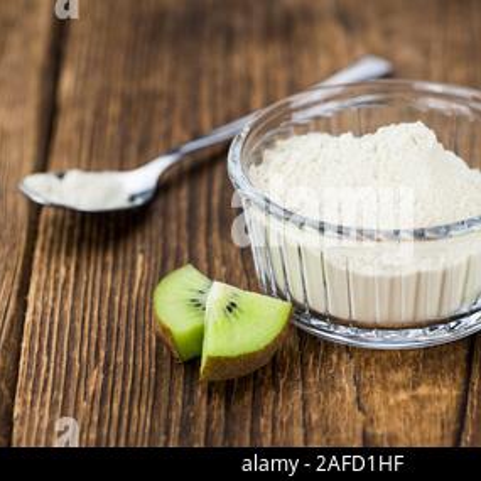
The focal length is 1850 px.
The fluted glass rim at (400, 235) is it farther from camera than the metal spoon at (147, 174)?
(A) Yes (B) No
B
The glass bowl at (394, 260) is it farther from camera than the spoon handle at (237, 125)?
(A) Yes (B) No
B
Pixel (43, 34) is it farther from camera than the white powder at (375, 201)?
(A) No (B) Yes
B
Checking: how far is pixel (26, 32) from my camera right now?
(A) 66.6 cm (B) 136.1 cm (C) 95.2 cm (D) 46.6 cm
A
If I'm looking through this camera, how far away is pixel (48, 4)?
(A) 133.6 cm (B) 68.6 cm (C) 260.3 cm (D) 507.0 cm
B
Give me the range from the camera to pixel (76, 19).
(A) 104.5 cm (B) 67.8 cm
B
